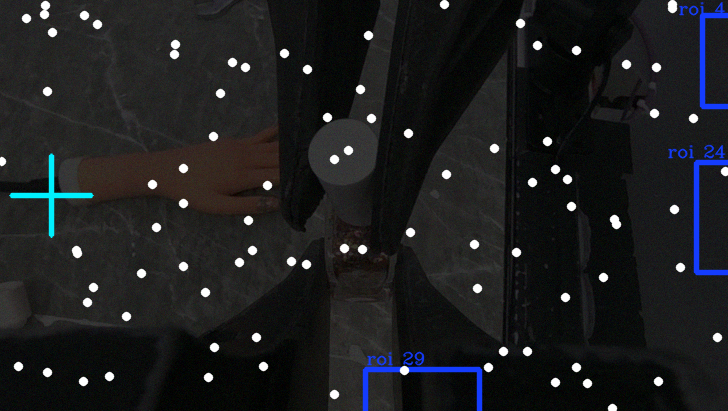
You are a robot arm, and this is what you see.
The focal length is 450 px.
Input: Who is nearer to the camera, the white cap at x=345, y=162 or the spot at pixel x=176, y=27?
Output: the white cap at x=345, y=162
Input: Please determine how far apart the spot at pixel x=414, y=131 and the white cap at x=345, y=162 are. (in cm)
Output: 1.6 cm
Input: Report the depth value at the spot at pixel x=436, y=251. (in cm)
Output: 43.9 cm
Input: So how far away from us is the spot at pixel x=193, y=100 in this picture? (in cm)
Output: 53.6 cm
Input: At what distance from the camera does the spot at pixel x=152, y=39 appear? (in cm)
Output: 58.3 cm
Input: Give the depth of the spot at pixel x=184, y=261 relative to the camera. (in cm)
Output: 44.9 cm
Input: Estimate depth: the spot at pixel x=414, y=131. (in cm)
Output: 9.2 cm
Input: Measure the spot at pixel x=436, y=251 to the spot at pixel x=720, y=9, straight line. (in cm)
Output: 50.9 cm
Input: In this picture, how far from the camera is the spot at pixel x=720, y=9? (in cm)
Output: 55.7 cm
